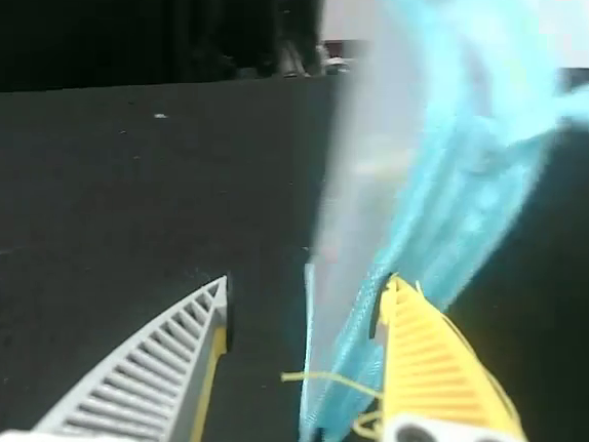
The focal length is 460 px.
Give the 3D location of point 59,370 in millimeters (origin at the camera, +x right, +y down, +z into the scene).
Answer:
(-172, 109, 337)

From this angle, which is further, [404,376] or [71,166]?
[71,166]

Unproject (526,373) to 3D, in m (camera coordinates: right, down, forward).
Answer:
(0.165, 0.109, 0.329)

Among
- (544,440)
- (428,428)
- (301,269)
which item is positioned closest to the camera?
(428,428)

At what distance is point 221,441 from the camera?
29.4cm

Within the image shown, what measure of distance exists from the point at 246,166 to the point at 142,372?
43.9 cm

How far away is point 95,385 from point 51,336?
31.4 centimetres

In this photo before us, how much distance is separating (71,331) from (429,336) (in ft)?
1.081

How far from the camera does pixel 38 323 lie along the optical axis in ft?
1.209

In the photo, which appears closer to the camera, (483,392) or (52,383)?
(483,392)

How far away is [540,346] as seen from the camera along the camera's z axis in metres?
0.347

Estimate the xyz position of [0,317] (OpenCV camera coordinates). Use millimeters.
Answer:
(-237, 78, 373)

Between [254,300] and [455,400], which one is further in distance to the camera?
[254,300]

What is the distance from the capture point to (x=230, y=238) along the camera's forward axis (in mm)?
438

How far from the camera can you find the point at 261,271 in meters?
0.407

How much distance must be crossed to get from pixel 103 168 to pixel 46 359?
0.237 meters

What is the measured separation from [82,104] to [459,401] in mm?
645

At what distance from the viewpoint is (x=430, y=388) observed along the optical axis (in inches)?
3.78

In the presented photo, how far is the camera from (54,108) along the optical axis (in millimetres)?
615

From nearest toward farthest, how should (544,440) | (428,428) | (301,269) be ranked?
(428,428) < (544,440) < (301,269)

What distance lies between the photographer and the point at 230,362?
1.117 feet

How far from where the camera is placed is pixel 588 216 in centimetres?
46.0

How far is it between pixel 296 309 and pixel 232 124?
30.4 centimetres
